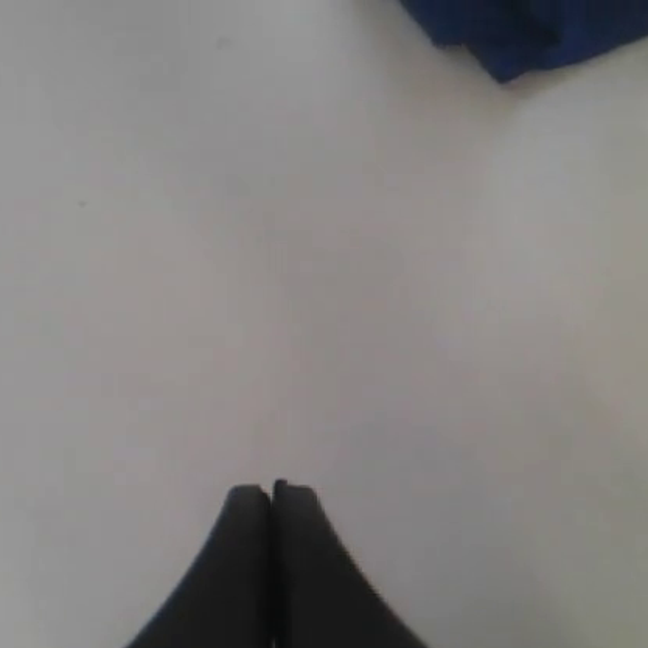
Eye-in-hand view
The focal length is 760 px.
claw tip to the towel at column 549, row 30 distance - 0.207 meters.
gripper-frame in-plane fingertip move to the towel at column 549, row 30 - Right: 0.092 meters / up: 0.078 meters.
